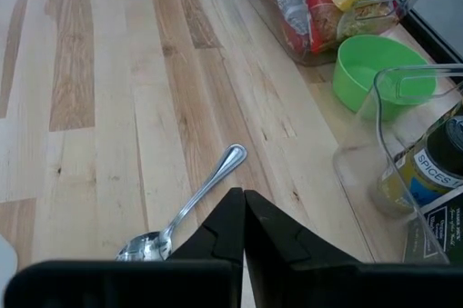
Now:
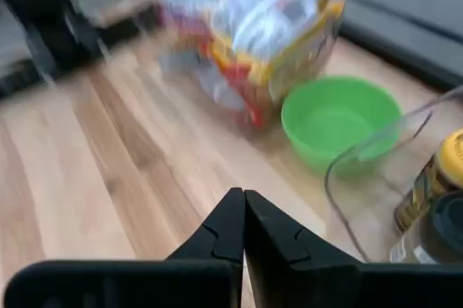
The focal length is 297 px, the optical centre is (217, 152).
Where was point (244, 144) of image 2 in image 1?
[292, 65]
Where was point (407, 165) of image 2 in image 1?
[419, 131]
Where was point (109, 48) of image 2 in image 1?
out of view
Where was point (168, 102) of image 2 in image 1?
[237, 9]
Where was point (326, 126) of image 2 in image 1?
[366, 79]
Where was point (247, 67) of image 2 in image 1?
out of view
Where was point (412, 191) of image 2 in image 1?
[423, 135]
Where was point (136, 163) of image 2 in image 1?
[194, 42]
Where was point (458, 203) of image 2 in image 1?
out of view
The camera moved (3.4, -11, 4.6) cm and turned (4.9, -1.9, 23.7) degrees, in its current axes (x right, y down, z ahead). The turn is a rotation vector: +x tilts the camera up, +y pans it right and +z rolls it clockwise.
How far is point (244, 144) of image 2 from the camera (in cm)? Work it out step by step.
In image 1: (292, 65)
Lens distortion: small
With the camera's turn undone = (292, 65) rotated by (-4.9, 1.9, -23.7) degrees = (265, 67)
Shift in y = 67 − 144 = -77 px
Pixels from centre = 67 − 152 = -85 px
Depth = (focal length × move down − pixels from centre × move ahead) ÷ shift = (297 × (-11) − (-85) × 4.6) ÷ (-77) = (-3267 − (-391)) ÷ (-77) = -2876 ÷ (-77) = 37.4 cm
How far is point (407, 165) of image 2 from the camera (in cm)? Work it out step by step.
In image 1: (419, 131)
Lens distortion: small
With the camera's turn undone = (419, 131) rotated by (-4.9, 1.9, -23.7) degrees = (410, 74)
Shift in y = 74 − 165 = -91 px
Pixels from centre = 74 − 152 = -78 px
Depth = (focal length × move down − pixels from centre × move ahead) ÷ shift = (297 × (-11) − (-78) × 4.6) ÷ (-91) = (-3267 − (-358.8)) ÷ (-91) = -2908.2 ÷ (-91) = 32.0 cm
